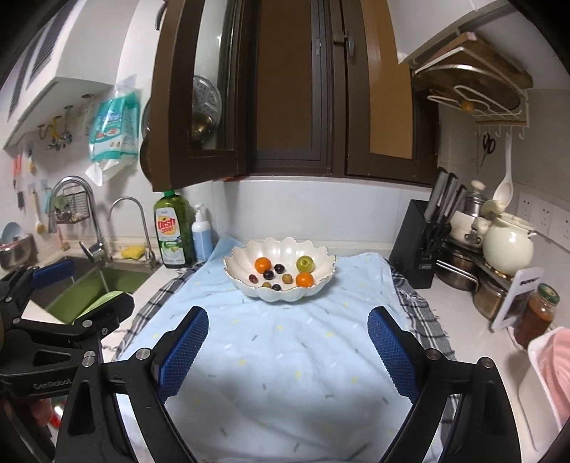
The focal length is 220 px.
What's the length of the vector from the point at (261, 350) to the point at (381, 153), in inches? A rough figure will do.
Close to 27 inches.
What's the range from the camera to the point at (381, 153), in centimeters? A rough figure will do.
Around 65 centimeters.
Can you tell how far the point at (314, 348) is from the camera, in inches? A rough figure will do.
It's about 14 inches away.
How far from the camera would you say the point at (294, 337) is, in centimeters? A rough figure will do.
Looks like 39 centimeters.
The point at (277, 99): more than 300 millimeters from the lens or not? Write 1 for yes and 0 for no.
1
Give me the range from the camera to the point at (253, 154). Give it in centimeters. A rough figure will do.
It's about 74 centimeters away.
